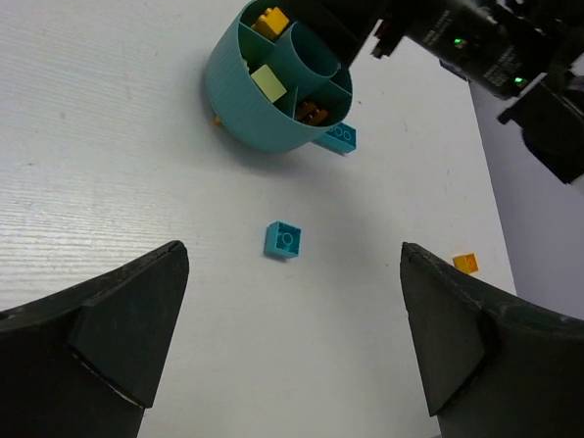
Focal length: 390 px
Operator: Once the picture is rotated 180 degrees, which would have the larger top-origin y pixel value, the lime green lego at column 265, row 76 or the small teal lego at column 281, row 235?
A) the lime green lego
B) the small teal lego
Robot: A
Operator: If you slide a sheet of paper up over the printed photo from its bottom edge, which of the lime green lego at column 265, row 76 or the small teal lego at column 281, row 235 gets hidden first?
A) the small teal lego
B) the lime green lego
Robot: A
